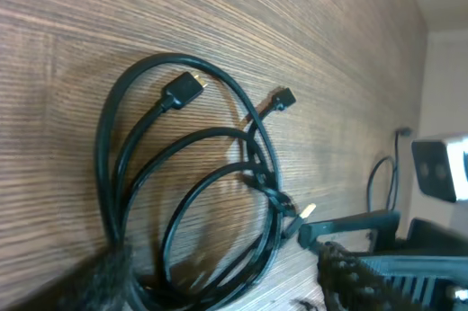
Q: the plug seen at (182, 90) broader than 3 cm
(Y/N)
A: N
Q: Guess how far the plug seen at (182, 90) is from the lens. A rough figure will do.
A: It's 7 in away.
